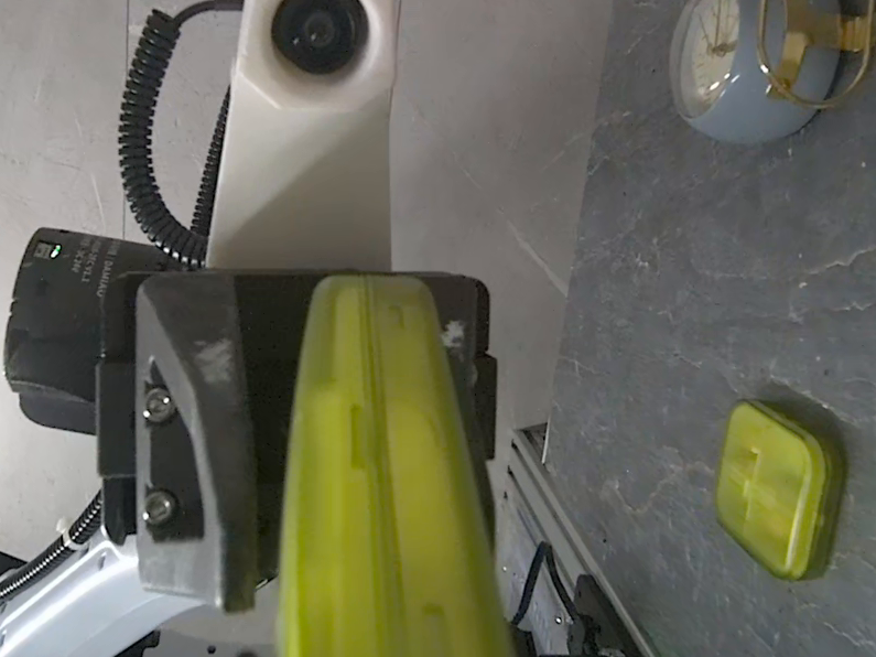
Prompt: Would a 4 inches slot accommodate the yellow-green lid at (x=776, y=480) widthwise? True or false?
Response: true

